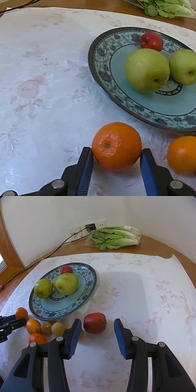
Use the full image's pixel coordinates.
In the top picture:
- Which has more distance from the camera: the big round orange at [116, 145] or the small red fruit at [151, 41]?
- The small red fruit, by depth.
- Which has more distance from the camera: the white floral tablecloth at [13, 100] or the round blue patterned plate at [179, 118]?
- The round blue patterned plate, by depth.
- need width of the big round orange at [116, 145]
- I'd say 3.4 centimeters.
